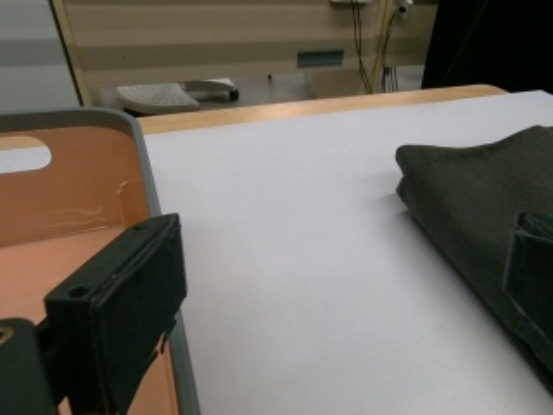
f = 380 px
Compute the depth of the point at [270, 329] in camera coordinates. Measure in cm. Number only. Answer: 21.6
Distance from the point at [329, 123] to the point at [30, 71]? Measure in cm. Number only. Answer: 115.3
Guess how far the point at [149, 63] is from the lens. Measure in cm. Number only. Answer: 133.8
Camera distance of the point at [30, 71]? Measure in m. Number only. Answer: 1.200
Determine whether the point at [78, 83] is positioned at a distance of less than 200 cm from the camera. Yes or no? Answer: yes
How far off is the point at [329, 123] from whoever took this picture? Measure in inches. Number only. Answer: 17.6
